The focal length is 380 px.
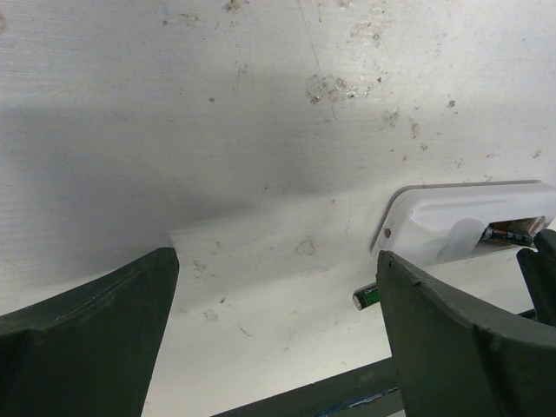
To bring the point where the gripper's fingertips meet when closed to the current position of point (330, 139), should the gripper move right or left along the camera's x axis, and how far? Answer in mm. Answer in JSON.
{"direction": "right", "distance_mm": 22}

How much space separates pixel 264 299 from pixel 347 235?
55mm

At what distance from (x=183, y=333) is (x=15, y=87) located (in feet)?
0.43

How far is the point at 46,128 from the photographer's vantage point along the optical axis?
0.11 metres

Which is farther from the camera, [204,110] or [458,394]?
[204,110]

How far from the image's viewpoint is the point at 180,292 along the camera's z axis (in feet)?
0.57

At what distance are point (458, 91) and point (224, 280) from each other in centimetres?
13.7

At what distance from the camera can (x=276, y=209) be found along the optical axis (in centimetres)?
16.5

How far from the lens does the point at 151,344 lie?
0.406 ft

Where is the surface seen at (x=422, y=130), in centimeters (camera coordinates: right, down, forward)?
(6.7, -3.6, 17.1)

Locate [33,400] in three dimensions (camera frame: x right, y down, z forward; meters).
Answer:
(-0.045, 0.035, 0.069)

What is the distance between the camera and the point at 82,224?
13.4 centimetres

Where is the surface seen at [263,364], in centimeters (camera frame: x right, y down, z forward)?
(-0.9, 10.0, 24.0)

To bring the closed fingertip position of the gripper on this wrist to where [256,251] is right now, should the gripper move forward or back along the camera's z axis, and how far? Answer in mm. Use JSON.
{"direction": "forward", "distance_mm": 26}

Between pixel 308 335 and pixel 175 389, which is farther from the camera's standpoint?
pixel 308 335

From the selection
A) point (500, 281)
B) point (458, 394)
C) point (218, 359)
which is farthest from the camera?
point (500, 281)

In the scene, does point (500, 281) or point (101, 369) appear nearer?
point (101, 369)

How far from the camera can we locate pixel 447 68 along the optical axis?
0.508 ft

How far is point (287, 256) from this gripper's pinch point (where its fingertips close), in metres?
0.04

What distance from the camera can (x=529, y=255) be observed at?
21.4 cm

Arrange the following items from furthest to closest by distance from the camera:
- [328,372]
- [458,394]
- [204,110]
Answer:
[328,372] → [204,110] → [458,394]

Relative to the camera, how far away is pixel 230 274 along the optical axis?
0.584 ft

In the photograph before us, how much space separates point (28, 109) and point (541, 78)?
0.22 metres

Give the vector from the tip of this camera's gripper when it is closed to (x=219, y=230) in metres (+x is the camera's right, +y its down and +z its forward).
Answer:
(-0.024, -0.009, 0.011)

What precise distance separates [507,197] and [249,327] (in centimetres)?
16.1

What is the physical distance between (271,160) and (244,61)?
0.04 meters

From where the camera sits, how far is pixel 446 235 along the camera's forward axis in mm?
193
